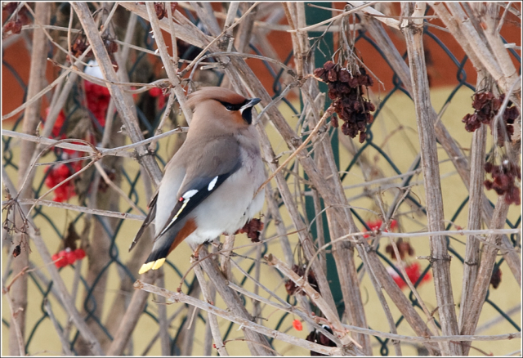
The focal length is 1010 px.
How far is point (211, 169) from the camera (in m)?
0.91
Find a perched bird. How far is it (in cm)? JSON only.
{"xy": [207, 176], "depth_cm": 90.8}
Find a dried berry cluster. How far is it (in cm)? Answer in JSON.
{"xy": [348, 98], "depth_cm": 80.9}
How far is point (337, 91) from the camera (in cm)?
80.7
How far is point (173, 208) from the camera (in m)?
0.88
